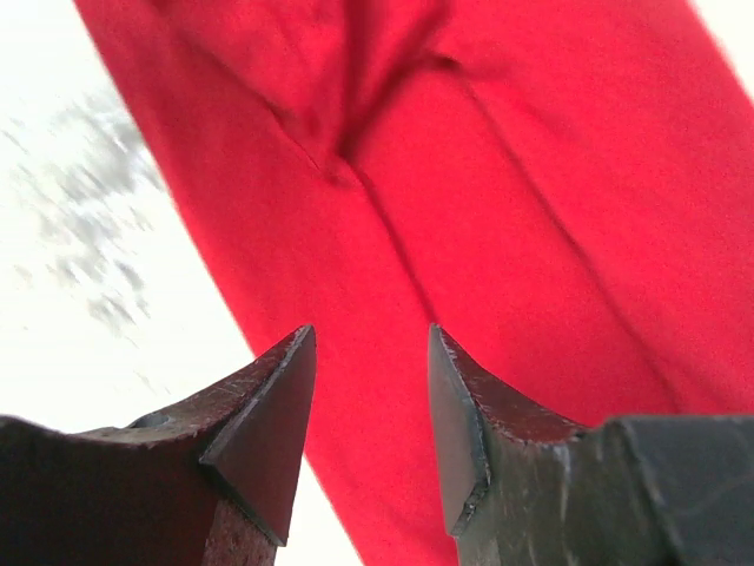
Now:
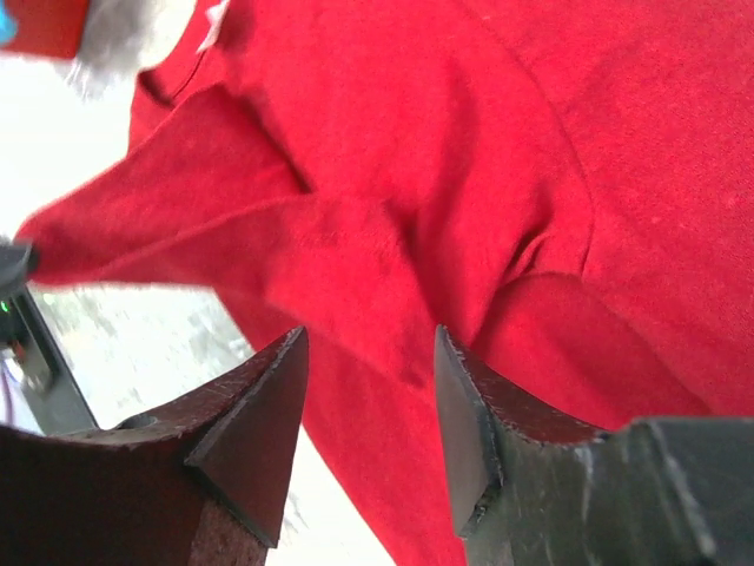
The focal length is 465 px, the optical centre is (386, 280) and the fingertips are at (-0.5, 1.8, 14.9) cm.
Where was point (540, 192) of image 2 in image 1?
out of view
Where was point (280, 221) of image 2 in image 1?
out of view
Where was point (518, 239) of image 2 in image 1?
[422, 23]
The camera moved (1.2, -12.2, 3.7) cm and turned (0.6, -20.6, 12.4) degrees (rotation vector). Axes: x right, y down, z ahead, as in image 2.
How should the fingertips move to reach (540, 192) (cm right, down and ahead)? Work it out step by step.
In image 1: out of view, so can't triangulate
Depth: about 17.2 cm
Right of the camera = (x - centre x) * depth / focal length = (540 - 386) * 17.2 / 465 = 5.7 cm
Down from the camera = (y - centre y) * depth / focal length = (192 - 280) * 17.2 / 465 = -3.3 cm
Offset = (right, down, depth) - fingertips = (5.7, -3.3, 17.2) - (-0.5, 1.8, 14.9) = (6.2, -5.1, 2.3) cm
Between the fingers? no
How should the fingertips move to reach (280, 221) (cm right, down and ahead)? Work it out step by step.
In image 1: out of view, so can't triangulate
Depth: about 19.4 cm
Right of the camera = (x - centre x) * depth / focal length = (280 - 386) * 19.4 / 465 = -4.4 cm
Down from the camera = (y - centre y) * depth / focal length = (221 - 280) * 19.4 / 465 = -2.5 cm
Offset = (right, down, depth) - fingertips = (-4.4, -2.5, 19.4) - (-0.5, 1.8, 14.9) = (-3.9, -4.3, 4.5) cm
Between the fingers? no
